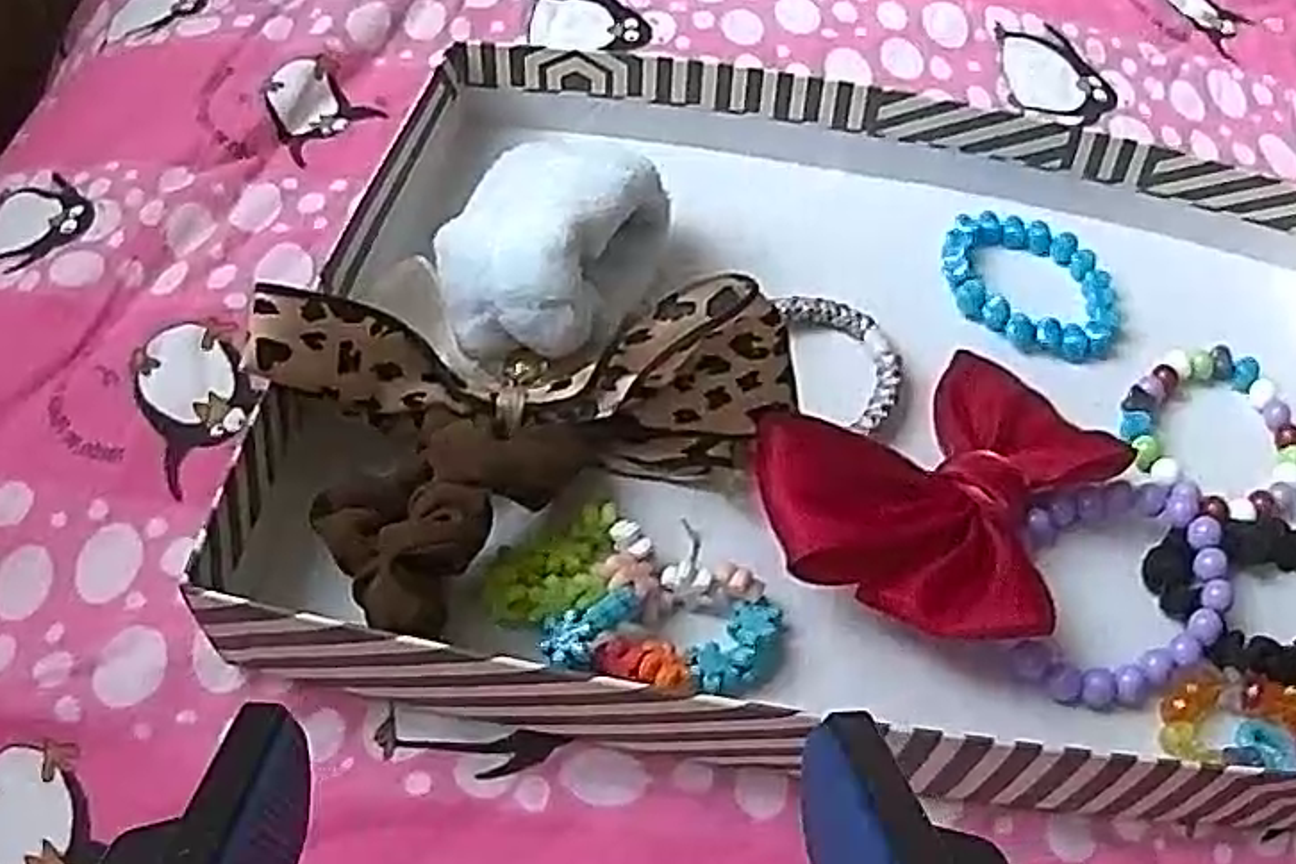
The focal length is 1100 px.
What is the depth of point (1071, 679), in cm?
24.6
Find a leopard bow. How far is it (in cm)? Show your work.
Pixel: (677, 391)
Endpoints: (280, 389), (794, 375)
Span in pixels = √((794 − 280)² + (389 − 375)²) = 514 px
Actual span ≈ 12.7 cm
Depth = focal length × actual span ÷ span in pixels = 1100 × 12.7 ÷ 514 = 27.2 cm
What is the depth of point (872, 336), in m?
0.315
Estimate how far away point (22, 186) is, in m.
0.368
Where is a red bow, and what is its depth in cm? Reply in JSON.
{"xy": [925, 543], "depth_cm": 25.1}
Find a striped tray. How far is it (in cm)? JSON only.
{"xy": [638, 93], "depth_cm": 36.6}
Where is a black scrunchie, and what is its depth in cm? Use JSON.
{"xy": [1254, 543], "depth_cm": 26.2}
